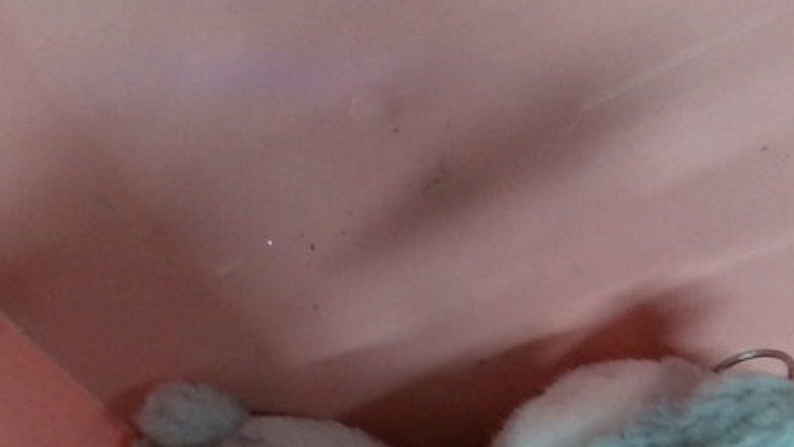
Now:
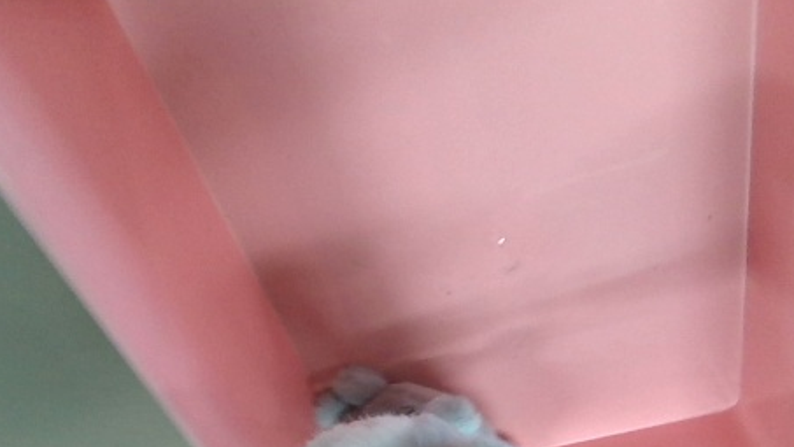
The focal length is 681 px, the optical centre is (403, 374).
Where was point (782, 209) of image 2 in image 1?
out of view
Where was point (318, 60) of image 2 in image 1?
out of view
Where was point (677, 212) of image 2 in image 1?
out of view
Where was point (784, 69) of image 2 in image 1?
out of view
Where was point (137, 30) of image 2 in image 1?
out of view
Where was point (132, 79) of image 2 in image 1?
out of view
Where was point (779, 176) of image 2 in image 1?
out of view
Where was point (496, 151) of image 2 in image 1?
out of view
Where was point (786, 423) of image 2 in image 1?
out of view
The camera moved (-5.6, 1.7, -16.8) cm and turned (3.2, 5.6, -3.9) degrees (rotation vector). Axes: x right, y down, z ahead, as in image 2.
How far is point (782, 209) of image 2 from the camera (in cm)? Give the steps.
Same point in image 1: out of view, so can't triangulate
Estimated depth ≈ 26.6 cm
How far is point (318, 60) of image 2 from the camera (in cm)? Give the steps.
Same point in image 1: out of view, so can't triangulate
Estimated depth ≈ 24.8 cm
